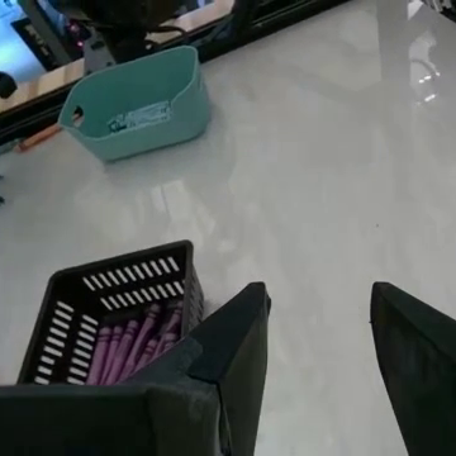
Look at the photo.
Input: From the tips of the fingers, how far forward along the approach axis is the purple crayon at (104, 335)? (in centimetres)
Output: 16.9
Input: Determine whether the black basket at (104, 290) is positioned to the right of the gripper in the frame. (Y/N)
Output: N
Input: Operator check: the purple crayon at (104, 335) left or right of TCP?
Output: left
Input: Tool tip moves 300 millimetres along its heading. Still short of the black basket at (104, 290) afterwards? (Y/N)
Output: N
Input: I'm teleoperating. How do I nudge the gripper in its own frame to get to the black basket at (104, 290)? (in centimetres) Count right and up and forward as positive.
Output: -14.8, -9.6, 18.5
